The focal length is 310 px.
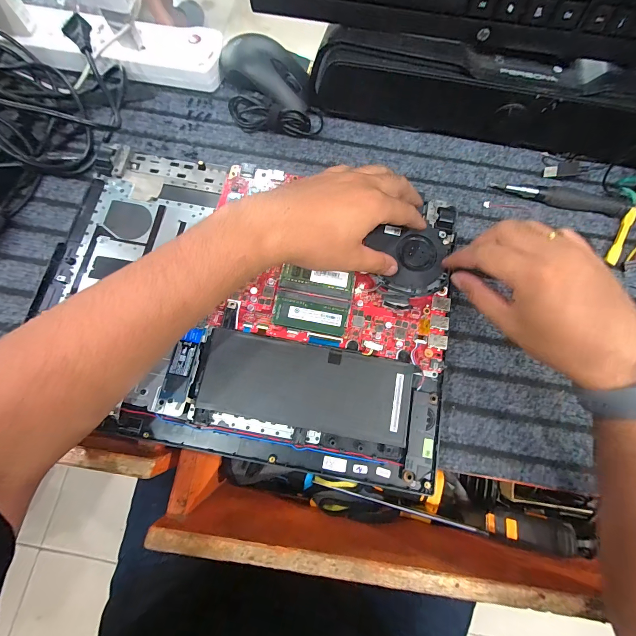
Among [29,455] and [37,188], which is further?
[37,188]

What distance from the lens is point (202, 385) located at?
0.28 m

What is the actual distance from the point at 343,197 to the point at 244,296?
0.14m

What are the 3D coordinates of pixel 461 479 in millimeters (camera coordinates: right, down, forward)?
(200, 226, 441)

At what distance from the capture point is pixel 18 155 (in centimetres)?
31.5

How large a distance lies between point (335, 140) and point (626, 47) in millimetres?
273

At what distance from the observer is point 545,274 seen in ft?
0.68

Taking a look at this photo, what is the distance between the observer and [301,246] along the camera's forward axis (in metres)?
0.22

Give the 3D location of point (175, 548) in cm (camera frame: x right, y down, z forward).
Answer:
(-12.4, 20.0, 27.3)

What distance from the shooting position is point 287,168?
366 millimetres

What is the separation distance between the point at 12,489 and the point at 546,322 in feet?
1.14

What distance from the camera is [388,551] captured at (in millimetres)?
295

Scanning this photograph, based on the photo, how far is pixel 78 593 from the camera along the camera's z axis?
91.6 centimetres

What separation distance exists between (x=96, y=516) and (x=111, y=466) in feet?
3.09

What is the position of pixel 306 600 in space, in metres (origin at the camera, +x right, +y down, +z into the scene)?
(-0.011, 0.267, 0.298)

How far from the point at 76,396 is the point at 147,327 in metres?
0.06

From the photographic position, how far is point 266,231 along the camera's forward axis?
20.8 cm

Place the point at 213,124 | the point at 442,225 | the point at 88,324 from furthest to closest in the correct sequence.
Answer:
1. the point at 213,124
2. the point at 442,225
3. the point at 88,324

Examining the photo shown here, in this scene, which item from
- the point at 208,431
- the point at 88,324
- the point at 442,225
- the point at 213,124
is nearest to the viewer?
the point at 88,324

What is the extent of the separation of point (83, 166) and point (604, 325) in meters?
0.50

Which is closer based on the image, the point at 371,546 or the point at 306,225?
the point at 306,225

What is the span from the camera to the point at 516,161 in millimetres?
376
